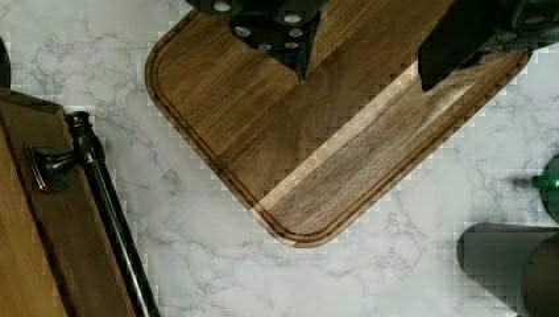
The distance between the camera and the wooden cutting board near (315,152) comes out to 47 centimeters.
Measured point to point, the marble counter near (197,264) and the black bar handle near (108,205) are 13 centimeters apart.
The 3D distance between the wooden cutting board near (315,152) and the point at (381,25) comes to 17 centimeters.
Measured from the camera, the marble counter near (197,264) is 49 centimeters away.
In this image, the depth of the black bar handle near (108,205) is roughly 41 centimeters.
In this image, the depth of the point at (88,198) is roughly 48 centimeters.
